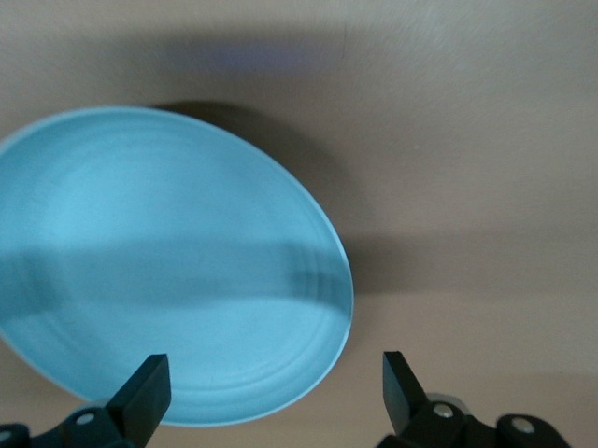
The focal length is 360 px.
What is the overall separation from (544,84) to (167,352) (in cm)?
24.8

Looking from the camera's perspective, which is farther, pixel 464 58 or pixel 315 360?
pixel 315 360

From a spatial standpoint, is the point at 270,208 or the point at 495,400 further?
the point at 495,400

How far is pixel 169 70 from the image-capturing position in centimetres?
15.7

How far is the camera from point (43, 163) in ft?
0.57

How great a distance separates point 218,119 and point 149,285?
10.6 cm

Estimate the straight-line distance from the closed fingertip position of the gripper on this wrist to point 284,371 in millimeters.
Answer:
66

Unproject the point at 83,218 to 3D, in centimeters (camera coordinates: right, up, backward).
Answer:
(-11.6, 0.4, -19.1)

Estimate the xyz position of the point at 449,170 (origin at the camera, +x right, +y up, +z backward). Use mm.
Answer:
(71, 26, -171)

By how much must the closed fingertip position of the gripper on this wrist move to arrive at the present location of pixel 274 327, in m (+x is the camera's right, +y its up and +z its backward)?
(-0.005, -0.001, -0.052)

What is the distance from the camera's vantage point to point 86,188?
183 millimetres

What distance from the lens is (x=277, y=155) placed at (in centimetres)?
17.3

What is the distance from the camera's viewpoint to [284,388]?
0.22m

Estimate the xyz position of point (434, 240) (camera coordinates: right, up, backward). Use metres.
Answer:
(0.069, -0.008, -0.189)

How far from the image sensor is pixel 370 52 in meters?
0.15

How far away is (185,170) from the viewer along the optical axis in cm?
17.6

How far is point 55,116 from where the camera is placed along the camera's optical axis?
0.554ft

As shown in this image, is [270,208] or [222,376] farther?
[222,376]

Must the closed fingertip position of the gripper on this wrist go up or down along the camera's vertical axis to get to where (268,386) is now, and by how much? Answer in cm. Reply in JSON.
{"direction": "down", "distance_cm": 4.2}

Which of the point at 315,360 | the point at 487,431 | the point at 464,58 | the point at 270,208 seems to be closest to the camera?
the point at 487,431

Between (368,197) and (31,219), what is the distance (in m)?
0.18

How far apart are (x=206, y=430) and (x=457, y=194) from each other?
0.25m

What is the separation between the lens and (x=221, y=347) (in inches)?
8.91

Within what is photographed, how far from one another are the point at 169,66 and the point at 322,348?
0.16 metres

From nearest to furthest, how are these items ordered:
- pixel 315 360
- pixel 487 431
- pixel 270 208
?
pixel 487 431
pixel 270 208
pixel 315 360

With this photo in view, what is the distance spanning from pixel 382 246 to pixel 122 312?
6.27 inches

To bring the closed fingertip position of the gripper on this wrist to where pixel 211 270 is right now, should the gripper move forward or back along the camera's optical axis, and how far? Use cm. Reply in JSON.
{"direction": "forward", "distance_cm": 3.8}
